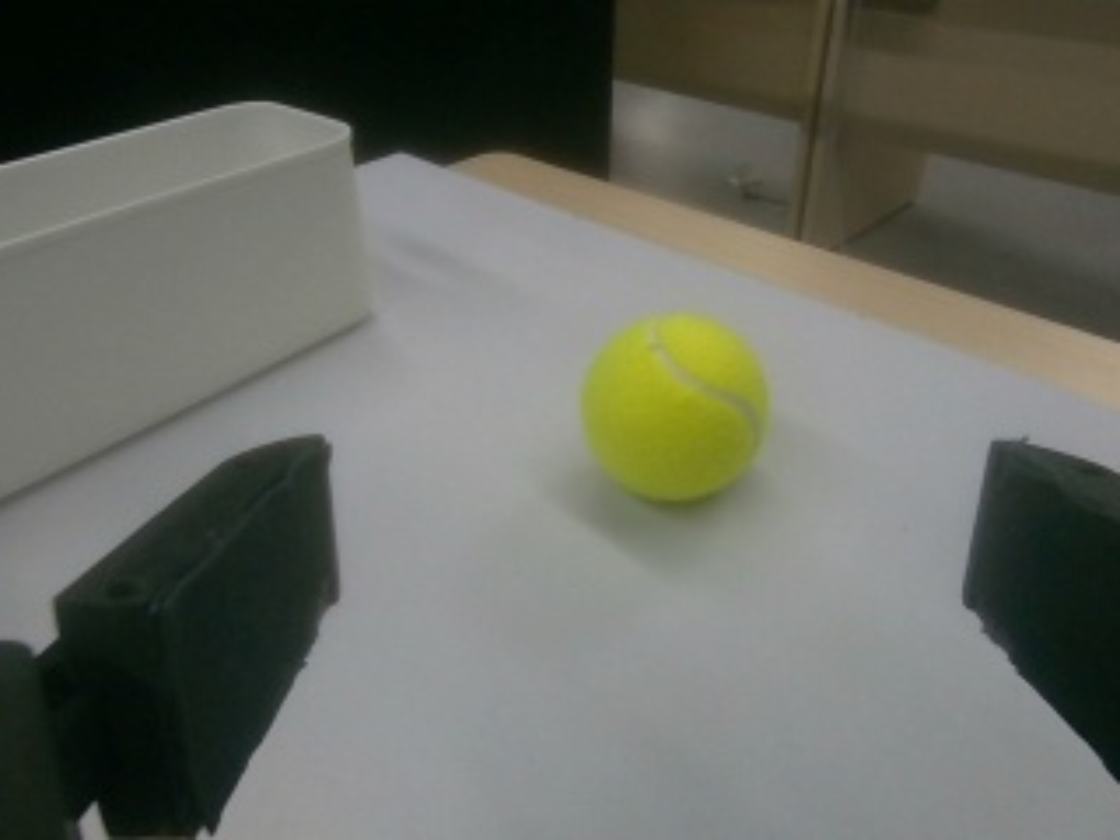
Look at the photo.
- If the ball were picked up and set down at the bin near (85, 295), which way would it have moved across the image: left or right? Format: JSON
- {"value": "left"}
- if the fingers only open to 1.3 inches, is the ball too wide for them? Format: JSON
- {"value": true}
